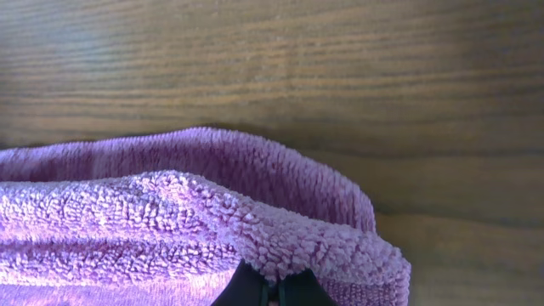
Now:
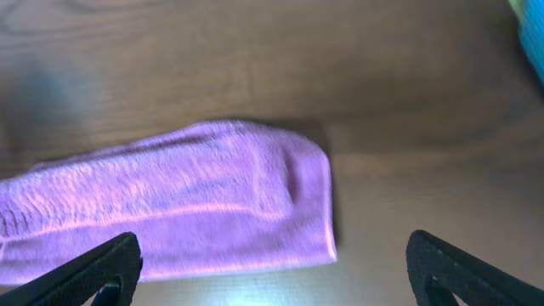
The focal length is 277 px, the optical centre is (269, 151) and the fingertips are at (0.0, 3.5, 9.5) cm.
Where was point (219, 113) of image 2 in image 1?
[234, 111]
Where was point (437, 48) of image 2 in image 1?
out of view
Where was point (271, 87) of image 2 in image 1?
[323, 79]
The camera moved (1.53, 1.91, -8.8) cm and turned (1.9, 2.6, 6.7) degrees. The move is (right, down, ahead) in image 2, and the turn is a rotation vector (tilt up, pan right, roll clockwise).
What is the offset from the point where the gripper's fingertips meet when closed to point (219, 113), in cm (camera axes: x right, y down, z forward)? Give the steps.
Same point in image 1: (234, 111)
Lens distortion: small
Without the rotation = (234, 111) rotated by (-1.9, -2.6, -6.7) degrees = (217, 125)
Disparity in y = 125 - 113 = 12 px
Pixels from centre = 125 - 151 = -26 px
Depth = (focal length * move down - pixels from centre * move ahead) / disparity = (277 * 1.91 - (-26) * (-8.8)) / 12 = (529.07 - 228.8) / 12 = 300.27 / 12 = 25.0 cm
Right of the camera = (x - centre x) * depth / focal length = (219 - 269) * 25.0 / 277 = -4.5 cm
Down from the camera = (y - centre y) * depth / focal length = (113 - 151) * 25.0 / 277 = -3.4 cm
From the fingertips = (right, down, depth) - fingertips = (-4.5, -3.4, 25.0) - (0.0, 3.5, 9.5) = (-4.5, -6.9, 15.5) cm
Would closing now pinch that exact spot? no
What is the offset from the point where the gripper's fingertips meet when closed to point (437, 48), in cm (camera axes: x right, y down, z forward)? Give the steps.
Same point in image 1: out of view, so can't triangulate
Depth ~ 20.8 cm
Right of the camera ~ 12.8 cm
Down from the camera ~ -7.9 cm
From the fingertips = (right, down, depth) - fingertips = (12.8, -7.9, 20.8) - (0.0, 3.5, 9.5) = (12.8, -11.4, 11.3) cm
Would closing now pinch that exact spot? no
